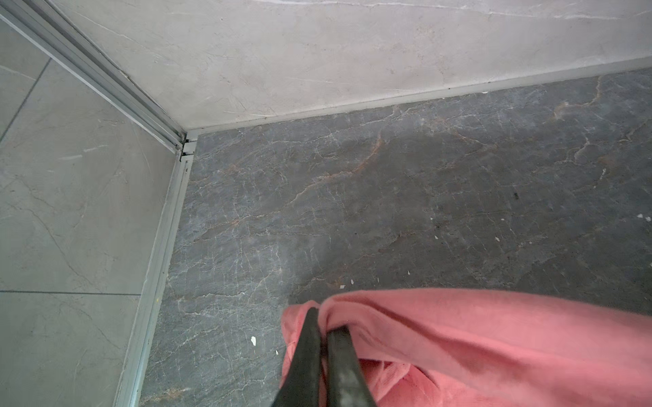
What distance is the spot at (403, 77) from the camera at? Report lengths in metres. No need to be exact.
0.38
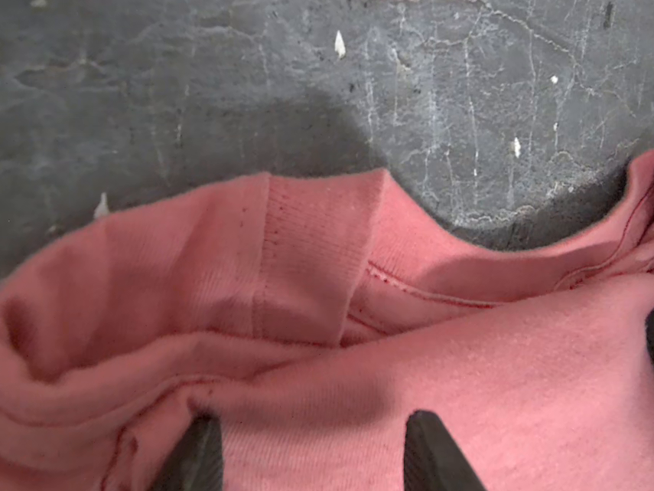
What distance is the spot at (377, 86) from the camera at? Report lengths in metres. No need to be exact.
0.12
